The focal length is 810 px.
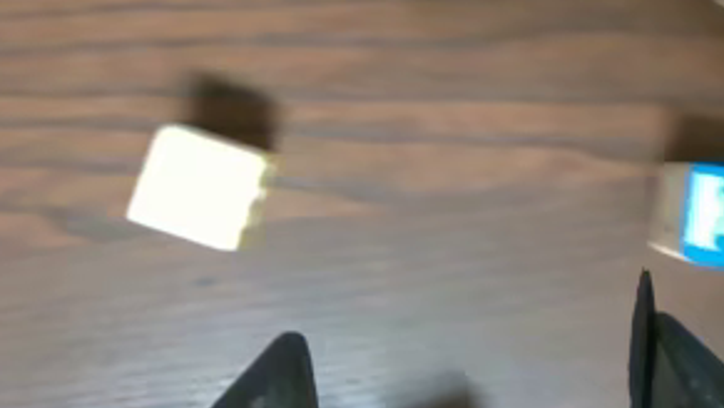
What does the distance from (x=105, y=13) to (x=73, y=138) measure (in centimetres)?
4.2

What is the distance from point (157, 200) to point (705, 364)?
18.8 cm

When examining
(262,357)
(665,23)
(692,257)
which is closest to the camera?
(262,357)

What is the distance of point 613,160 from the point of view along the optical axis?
0.268m

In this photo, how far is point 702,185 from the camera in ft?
0.782

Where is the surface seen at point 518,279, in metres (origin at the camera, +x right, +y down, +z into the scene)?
(0.053, 0.025, 0.271)

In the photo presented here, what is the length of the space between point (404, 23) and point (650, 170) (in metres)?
0.098

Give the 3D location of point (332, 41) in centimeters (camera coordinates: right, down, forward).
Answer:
(-0.9, -5.4, 26.8)

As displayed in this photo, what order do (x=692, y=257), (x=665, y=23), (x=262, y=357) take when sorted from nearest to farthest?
(x=262, y=357) < (x=692, y=257) < (x=665, y=23)

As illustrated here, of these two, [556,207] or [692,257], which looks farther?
[556,207]

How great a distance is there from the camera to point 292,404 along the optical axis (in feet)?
0.306

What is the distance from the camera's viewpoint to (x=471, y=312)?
27.2 cm

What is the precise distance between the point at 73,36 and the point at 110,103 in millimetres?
25

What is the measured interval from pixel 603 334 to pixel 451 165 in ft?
0.251

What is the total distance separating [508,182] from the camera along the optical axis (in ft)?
0.883

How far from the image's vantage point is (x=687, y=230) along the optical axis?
0.240 meters

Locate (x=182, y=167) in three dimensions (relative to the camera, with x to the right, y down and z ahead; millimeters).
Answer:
(-51, -11, 241)

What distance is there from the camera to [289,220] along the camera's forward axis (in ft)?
0.891

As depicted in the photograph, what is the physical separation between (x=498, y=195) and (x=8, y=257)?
15.8cm

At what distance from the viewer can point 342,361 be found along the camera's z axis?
27.4 cm

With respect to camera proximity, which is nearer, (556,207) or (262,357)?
(262,357)

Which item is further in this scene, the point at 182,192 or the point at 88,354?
the point at 88,354

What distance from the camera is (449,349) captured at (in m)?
0.272
